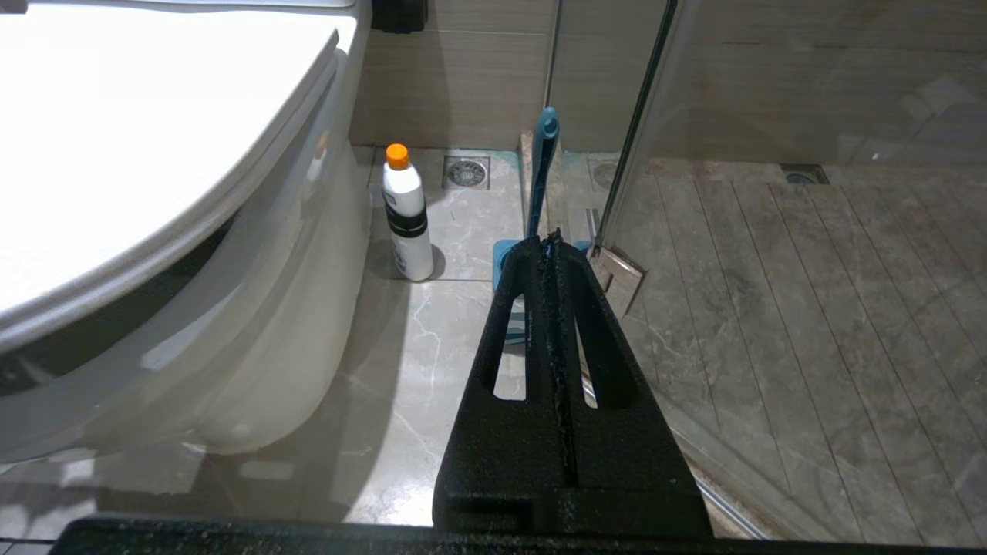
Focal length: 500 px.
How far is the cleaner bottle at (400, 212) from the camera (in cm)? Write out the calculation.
Real size ≈ 6.0 cm
Edges: (386, 215), (425, 209)
Apparent size = √((425 - 386)² + (215 - 209)²) = 39 px
Depth = focal length × real size / apparent size = 500 × 6.0 / 39 = 76.9 cm
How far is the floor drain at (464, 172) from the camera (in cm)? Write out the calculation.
Real size ≈ 9.3 cm
Edges: (445, 172), (487, 173)
Apparent size = √((487 - 445)² + (173 - 172)²) = 42 px
Depth = focal length × real size / apparent size = 500 × 9.3 / 42 = 110.7 cm
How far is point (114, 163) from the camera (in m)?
0.434
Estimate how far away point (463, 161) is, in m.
1.087
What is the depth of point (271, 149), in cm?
47.0
